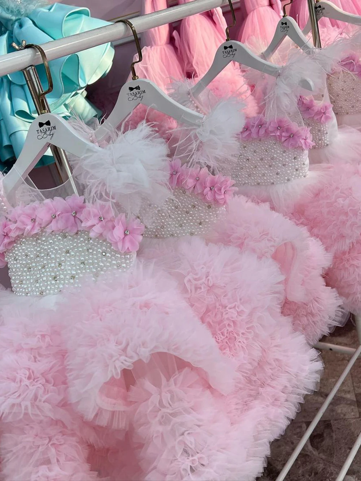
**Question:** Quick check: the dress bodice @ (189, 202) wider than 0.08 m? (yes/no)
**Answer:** Yes

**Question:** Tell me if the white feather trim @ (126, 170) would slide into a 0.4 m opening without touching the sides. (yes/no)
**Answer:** Yes

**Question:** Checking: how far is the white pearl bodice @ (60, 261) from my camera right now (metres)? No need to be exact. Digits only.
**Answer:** 1.3

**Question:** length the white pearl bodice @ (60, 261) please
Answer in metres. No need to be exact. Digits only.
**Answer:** 0.2

